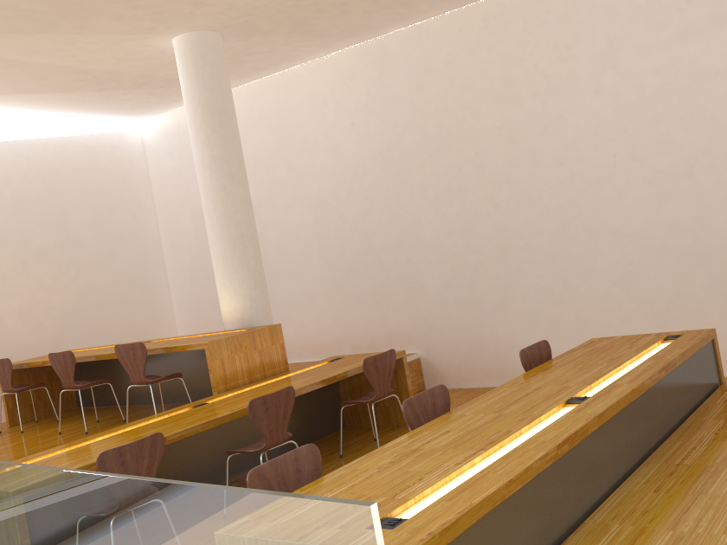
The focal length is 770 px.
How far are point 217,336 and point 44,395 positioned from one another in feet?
9.39

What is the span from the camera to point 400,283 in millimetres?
7595

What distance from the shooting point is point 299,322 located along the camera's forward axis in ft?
27.9

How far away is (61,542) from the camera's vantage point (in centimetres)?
313

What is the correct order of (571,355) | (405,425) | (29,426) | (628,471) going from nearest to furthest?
(628,471), (571,355), (405,425), (29,426)

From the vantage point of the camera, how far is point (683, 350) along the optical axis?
3990 mm

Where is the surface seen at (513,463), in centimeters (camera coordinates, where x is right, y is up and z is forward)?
(51, -64, 260)

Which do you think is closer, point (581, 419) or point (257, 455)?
point (581, 419)

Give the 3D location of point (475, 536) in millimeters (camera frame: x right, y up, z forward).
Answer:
(329, -775, 2269)

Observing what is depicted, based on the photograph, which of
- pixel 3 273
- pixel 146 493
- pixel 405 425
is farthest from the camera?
pixel 3 273

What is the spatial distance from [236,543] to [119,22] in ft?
16.2

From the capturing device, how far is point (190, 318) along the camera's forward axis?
9643mm

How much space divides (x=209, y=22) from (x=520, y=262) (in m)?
3.36

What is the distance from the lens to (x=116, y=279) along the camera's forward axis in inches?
364

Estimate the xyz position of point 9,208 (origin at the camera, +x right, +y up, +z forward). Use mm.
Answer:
(-3827, 689, 8341)

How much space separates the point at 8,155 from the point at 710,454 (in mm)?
7704

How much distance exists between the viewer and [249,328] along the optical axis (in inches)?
248

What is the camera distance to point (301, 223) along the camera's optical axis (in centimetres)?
831

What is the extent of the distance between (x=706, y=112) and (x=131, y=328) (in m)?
6.76

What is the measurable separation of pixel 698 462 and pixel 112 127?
828cm

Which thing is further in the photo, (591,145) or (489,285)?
(489,285)

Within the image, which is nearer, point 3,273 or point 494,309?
point 494,309

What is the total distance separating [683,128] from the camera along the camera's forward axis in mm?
5779
